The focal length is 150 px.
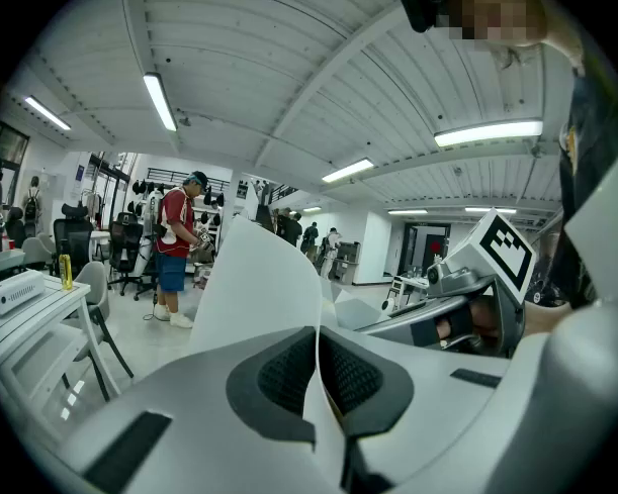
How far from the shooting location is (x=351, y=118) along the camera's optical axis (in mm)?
1737

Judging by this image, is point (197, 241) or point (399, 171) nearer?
point (197, 241)

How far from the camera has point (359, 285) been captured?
474.7 centimetres

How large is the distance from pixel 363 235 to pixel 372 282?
176.2 centimetres

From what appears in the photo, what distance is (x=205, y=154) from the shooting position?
3.00 meters

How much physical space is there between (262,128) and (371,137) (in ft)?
6.04

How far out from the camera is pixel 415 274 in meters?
2.65

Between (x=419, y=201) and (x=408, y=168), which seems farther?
(x=419, y=201)

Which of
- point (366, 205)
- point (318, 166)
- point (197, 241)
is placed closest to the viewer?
point (197, 241)

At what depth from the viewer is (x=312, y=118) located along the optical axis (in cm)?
188.6

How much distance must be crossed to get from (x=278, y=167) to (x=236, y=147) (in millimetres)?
1185

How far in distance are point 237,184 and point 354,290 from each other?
4197mm

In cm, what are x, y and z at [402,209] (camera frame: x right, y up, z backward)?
(275.8, 113.0, -405.6)

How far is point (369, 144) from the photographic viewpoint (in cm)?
223.1

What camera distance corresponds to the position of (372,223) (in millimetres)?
4719

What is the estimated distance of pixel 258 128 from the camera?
2.24 m

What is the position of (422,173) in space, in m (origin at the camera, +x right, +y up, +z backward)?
(2.313, 1.538, -2.529)

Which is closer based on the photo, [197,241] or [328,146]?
[197,241]

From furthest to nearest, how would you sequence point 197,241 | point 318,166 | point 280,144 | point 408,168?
point 318,166, point 280,144, point 408,168, point 197,241

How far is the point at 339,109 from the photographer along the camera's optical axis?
1618 mm

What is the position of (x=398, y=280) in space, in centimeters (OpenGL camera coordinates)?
(193.2, -72.2, -298.7)

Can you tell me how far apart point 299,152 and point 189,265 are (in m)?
3.27

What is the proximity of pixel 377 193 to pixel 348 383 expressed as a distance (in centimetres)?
494.6
